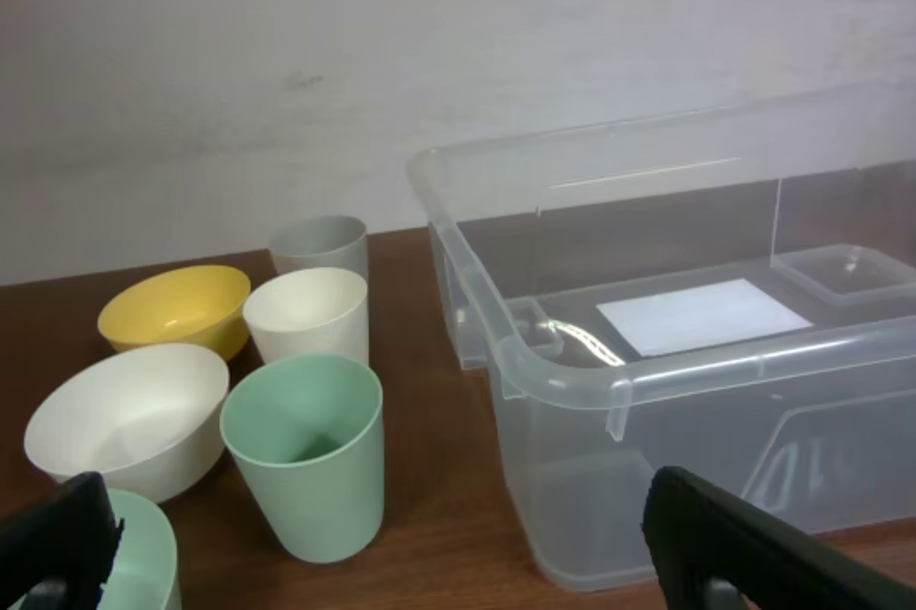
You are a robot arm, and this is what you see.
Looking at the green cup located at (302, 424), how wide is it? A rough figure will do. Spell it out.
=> Six centimetres
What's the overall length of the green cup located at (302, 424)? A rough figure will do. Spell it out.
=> Ten centimetres
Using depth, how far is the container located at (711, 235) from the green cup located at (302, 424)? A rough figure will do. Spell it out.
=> Thirty-six centimetres
